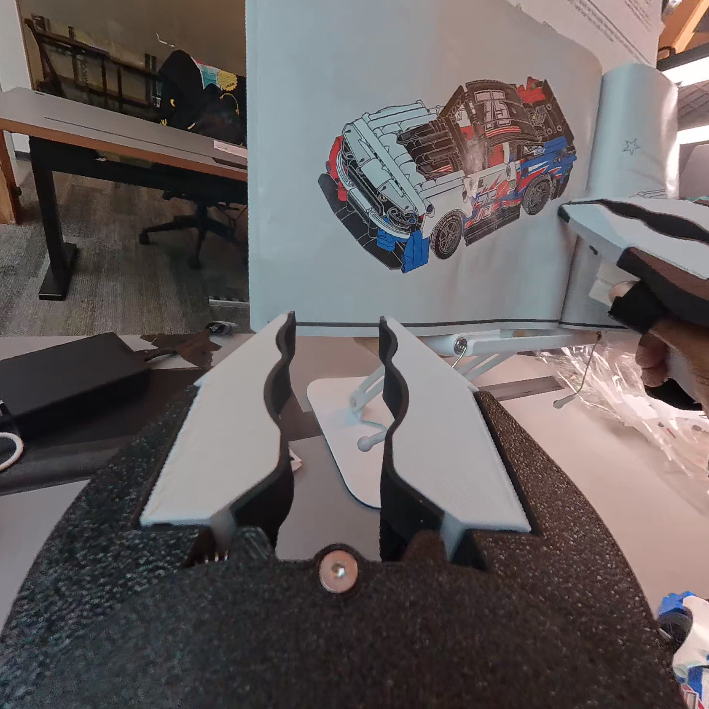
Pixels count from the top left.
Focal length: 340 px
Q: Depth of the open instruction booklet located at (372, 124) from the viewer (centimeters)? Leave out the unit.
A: 16.8
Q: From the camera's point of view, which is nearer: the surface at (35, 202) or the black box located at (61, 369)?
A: black box located at (61, 369)
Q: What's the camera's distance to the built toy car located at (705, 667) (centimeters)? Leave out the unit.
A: 23.0
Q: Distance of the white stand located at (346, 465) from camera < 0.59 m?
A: yes
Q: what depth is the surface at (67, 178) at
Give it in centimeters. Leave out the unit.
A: 247.7
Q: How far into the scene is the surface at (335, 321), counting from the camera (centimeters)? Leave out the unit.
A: 18.1
